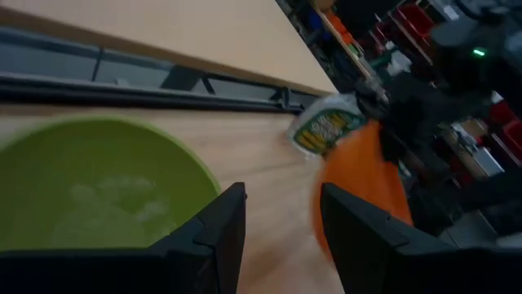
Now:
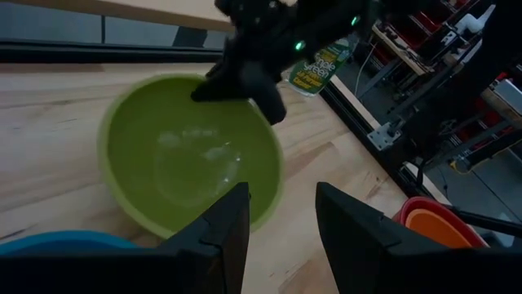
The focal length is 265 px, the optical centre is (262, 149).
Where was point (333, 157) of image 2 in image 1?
hidden
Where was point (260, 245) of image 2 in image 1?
out of view
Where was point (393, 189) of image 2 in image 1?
hidden
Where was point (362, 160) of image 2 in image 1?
hidden
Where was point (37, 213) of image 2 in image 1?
out of view
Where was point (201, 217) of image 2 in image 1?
on the gripper
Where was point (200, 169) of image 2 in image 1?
hidden
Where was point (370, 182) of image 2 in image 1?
hidden
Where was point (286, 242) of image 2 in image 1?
out of view
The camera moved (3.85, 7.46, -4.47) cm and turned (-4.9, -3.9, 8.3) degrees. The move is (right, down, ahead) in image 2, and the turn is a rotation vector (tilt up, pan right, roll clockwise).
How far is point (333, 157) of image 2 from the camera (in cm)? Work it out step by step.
In image 1: hidden, so can't triangulate
Depth by eye ≈ 57.3 cm
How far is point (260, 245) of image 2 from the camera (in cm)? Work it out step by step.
In image 1: out of view, so can't triangulate
Depth by eye ≈ 34.7 cm
